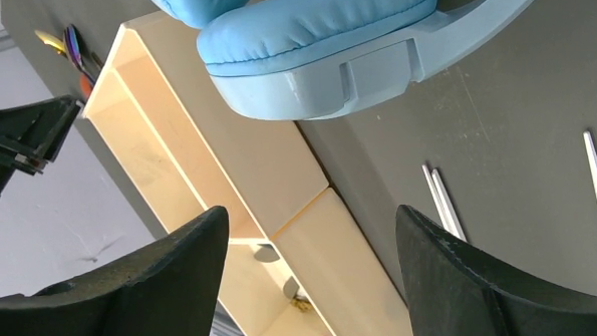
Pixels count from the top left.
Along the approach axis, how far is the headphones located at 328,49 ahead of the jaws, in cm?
Counting only the direction the gripper points, the headphones located at 328,49 is ahead of the jaw tips by 3 centimetres.
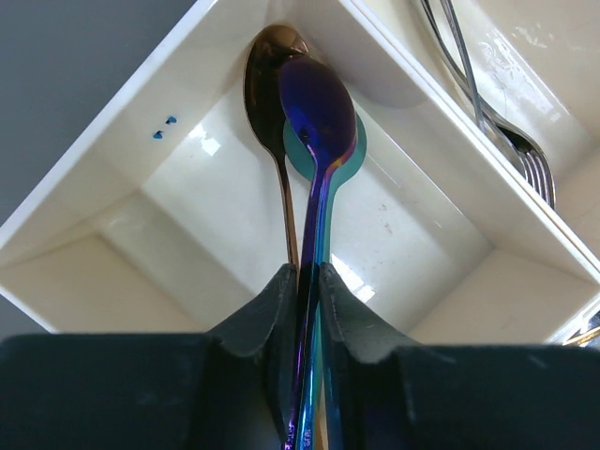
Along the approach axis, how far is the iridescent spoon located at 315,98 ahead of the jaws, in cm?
Counting only the direction the gripper points, the iridescent spoon located at 315,98 is ahead of the jaw tips by 5 centimetres.
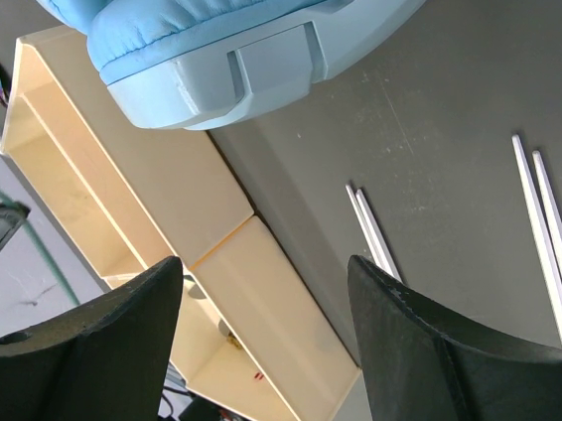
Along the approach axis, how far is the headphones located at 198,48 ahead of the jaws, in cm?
Counting only the direction the gripper points, the headphones located at 198,48 is ahead of the jaw tips by 3 centimetres.
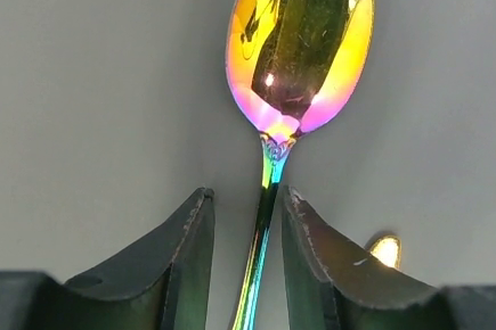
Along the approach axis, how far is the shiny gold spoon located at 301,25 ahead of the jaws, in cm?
Counting only the direction the gripper points, the shiny gold spoon located at 301,25 is ahead of the jaw tips by 2 centimetres.
